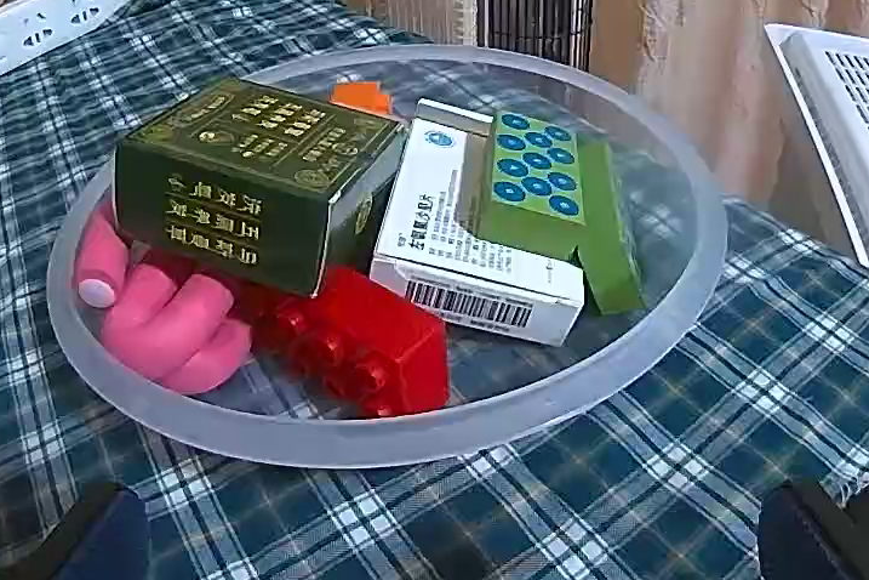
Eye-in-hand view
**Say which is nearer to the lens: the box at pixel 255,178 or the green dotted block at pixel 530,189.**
Going with the box.

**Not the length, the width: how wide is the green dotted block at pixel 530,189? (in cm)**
Maybe 3.2 cm.

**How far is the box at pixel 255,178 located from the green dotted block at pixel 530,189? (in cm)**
The distance is about 8.5 cm.

